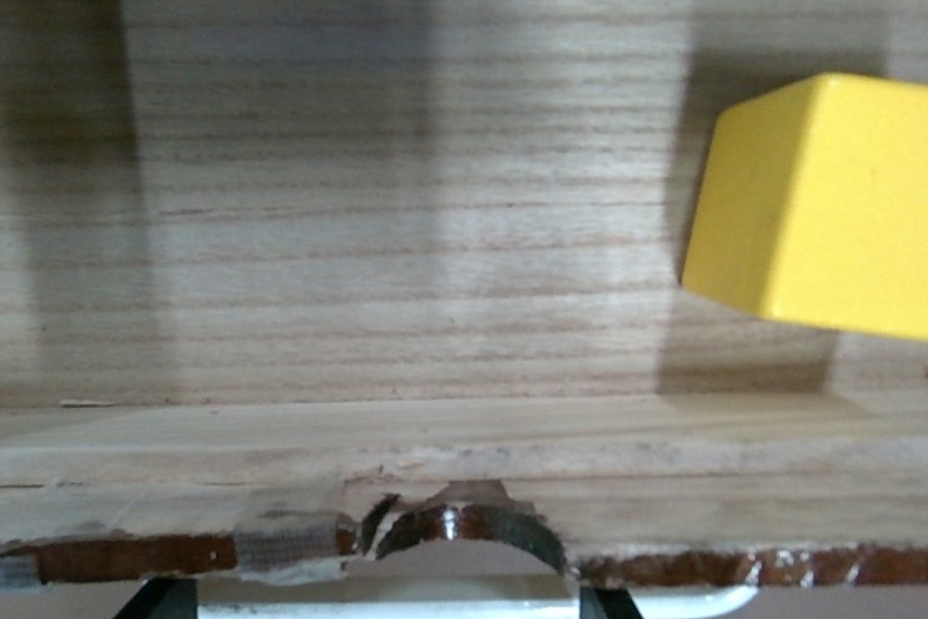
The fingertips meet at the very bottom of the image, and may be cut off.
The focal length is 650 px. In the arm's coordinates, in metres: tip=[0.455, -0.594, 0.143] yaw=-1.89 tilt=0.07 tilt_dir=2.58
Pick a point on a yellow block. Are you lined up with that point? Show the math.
Yellow block: pixel (827, 223)
Spot straight below the gripper: (399, 537)
Gap right in the picture ≈ 0.094 m
Gap up in the picture ≈ 0.091 m
Picture right, in the arm's axes = (cos(yaw), sin(yaw)) = (cos(-1.89), sin(-1.89)) = (-0.314, -0.949)
Picture up, in the arm's axes = (-sin(yaw), cos(yaw)) = (0.949, -0.314)
Move = gap right · picture right + gap up · picture up = 0.094 · (-0.314, -0.949) + 0.091 · (0.949, -0.314) = (0.057, -0.118) m
New position = tip + move = (0.455, -0.594) + (0.057, -0.118) = (0.512, -0.712) m
Length of the move = √(0.057² + (-0.118)²) = 0.131 m
Lined up (within 0.02 m)? 0.131 ≥ 0.02, so no
